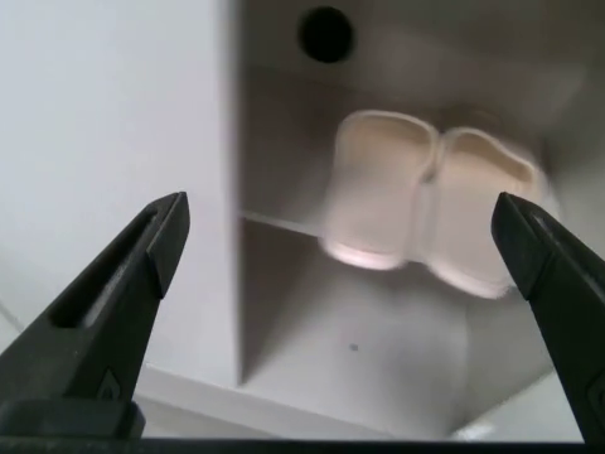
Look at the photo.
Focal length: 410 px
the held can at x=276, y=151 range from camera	not in frame
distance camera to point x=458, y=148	36.0 centimetres
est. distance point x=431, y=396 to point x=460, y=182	23.4 centimetres
